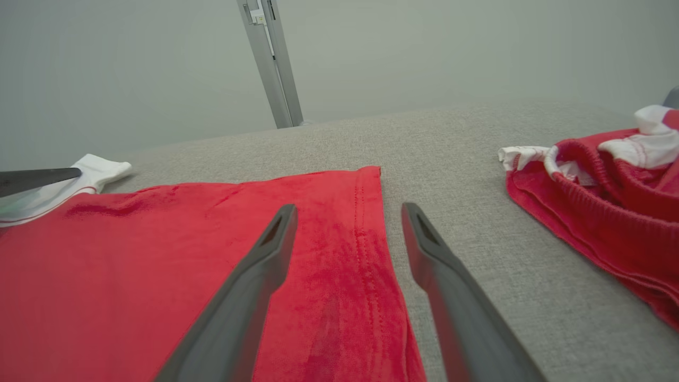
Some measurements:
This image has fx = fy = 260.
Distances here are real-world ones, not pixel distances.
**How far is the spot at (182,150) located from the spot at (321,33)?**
about 39.0 cm

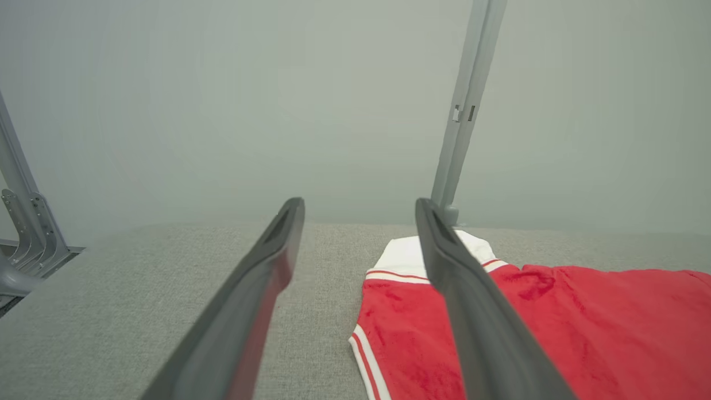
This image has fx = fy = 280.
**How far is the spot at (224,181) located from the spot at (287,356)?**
about 54.1 cm

